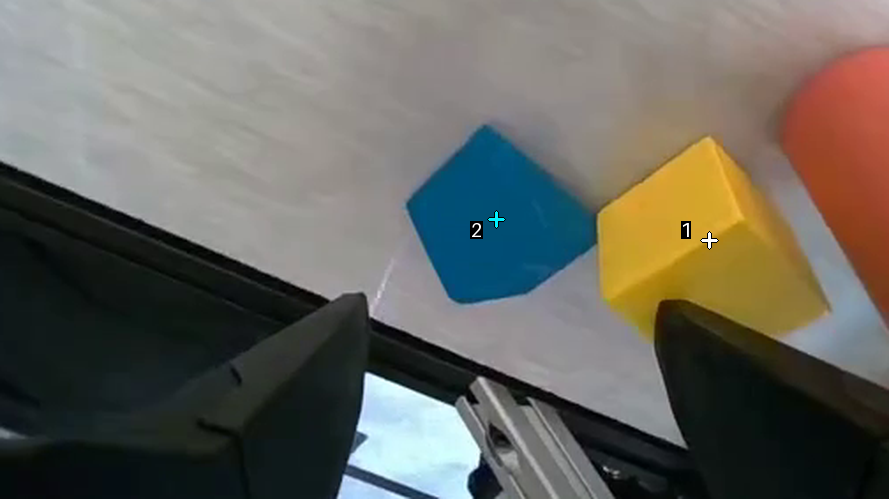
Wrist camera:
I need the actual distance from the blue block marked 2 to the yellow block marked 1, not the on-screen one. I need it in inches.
1.7

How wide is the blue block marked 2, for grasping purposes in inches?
1.4

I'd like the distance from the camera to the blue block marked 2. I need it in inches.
4.7

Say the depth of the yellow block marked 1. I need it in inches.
3.6

